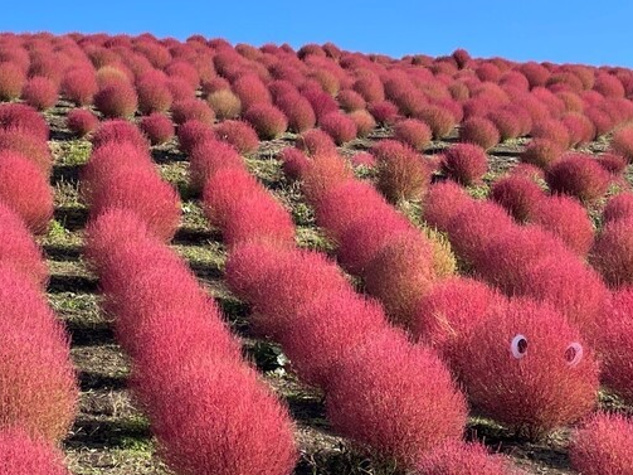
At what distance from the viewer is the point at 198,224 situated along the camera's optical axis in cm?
902

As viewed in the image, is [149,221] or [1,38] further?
[1,38]

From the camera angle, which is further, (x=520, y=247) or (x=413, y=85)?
(x=413, y=85)

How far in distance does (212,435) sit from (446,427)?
1.32 meters

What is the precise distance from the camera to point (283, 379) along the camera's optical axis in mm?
6254

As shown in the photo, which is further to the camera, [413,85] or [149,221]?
[413,85]

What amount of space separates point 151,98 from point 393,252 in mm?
6435

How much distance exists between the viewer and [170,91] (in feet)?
42.5

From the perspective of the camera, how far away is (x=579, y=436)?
4.91 m

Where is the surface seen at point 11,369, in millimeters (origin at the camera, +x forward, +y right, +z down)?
(4701, -1523, 656)

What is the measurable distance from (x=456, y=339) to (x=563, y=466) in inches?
39.9

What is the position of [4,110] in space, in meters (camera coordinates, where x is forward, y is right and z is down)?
(10.94, -3.73, -1.51)

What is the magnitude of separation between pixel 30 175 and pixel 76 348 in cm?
275

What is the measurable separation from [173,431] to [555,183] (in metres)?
7.69

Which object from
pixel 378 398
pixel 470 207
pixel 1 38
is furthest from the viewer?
pixel 1 38

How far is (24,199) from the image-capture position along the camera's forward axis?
8.34 metres

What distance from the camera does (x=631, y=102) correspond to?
16.7 m

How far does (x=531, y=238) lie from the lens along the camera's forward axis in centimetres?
796

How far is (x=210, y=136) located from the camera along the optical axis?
35.5 feet

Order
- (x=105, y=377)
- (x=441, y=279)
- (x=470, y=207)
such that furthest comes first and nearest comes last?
(x=470, y=207)
(x=441, y=279)
(x=105, y=377)

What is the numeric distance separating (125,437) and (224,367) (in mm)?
798

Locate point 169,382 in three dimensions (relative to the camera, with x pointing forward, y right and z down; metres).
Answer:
(4.84, -0.75, 0.73)

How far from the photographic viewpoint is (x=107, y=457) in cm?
496
